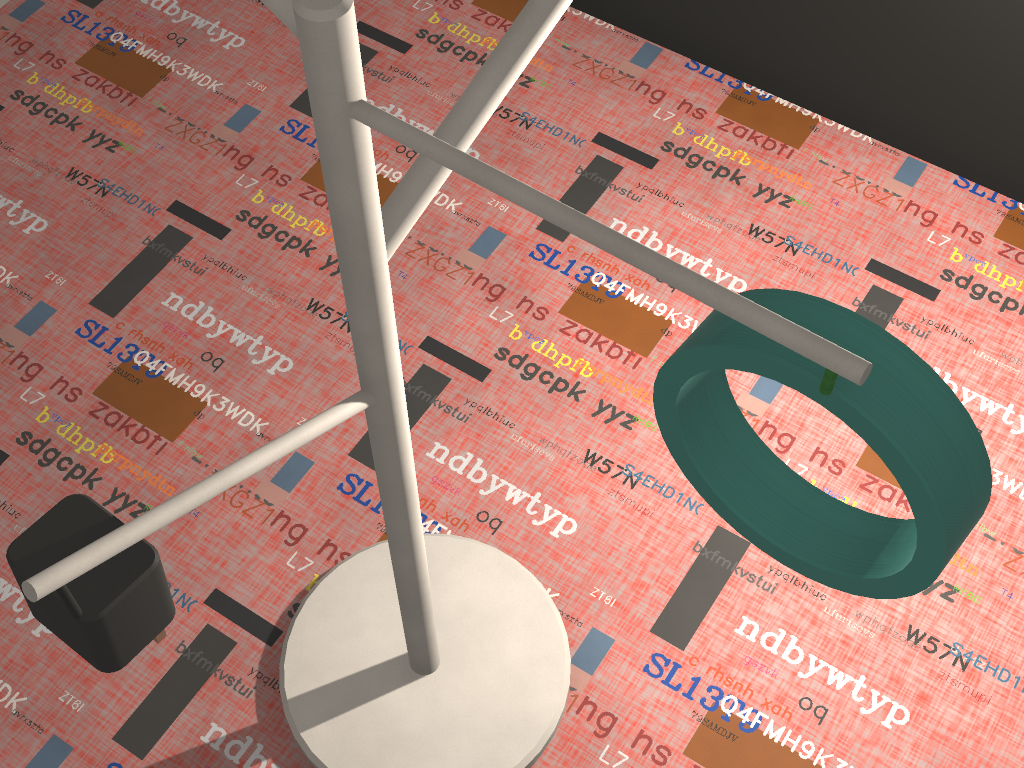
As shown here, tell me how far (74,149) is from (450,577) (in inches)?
16.61

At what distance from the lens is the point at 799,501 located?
0.42m

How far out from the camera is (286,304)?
889 mm

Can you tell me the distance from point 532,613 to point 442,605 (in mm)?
48

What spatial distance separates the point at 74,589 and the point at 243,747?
0.32m

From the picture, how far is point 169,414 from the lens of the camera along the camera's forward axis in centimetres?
84.4

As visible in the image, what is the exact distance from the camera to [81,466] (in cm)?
82.5

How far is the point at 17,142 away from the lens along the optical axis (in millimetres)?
967

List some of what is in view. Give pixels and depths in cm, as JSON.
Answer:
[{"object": "charger", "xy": [103, 594], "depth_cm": 44.0}]

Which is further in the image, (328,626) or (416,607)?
(328,626)

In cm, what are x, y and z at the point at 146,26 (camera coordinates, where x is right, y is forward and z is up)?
(-26.6, 103.0, 26.0)

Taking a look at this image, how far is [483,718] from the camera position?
72.4cm

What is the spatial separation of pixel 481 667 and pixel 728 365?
0.41m

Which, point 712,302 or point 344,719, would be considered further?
point 344,719

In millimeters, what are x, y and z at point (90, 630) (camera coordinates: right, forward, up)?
(-131, 439, -76)

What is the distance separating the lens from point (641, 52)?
1.01 m

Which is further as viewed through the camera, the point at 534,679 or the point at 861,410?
the point at 534,679

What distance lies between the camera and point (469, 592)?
76.3 centimetres
